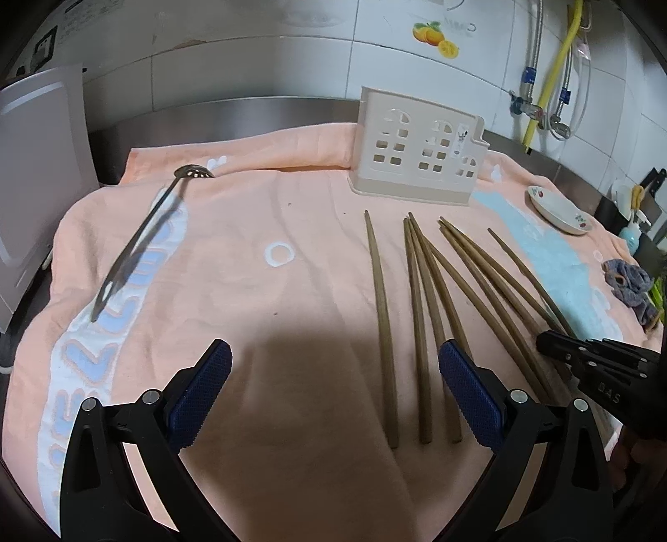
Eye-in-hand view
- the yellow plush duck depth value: No yellow plush duck in view.
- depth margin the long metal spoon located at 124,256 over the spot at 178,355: 0.049 m.
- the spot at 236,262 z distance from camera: 0.206 m.
